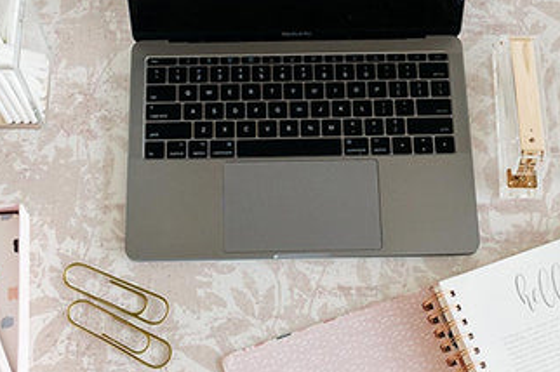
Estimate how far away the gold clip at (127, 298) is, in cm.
105.0
